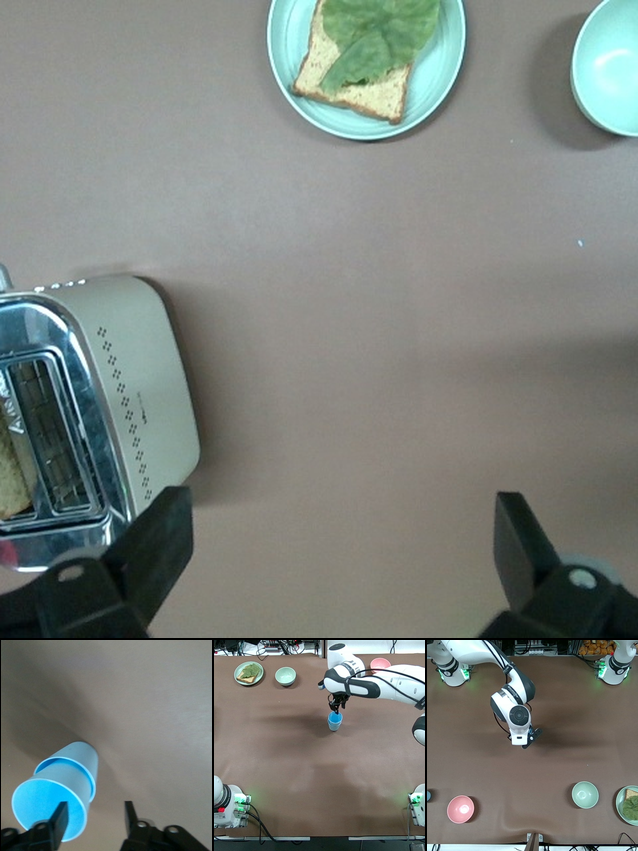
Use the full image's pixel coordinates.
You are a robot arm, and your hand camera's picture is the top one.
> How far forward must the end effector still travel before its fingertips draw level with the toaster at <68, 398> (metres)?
About 0.26 m.
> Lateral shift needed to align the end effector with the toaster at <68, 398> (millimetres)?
Left 249 mm.
